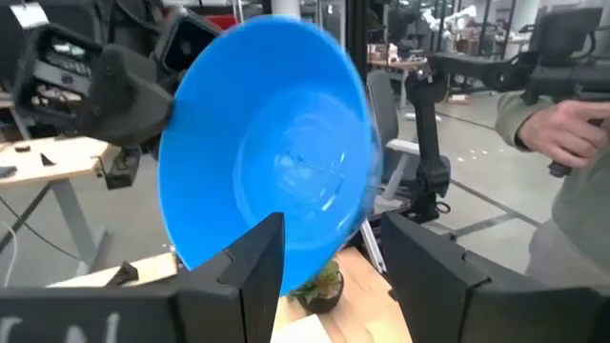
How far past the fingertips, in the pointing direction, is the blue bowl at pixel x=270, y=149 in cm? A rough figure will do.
7 centimetres from the fingertips.
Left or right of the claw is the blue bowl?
That's left.
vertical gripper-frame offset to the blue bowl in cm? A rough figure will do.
Roughly 1 centimetre up.
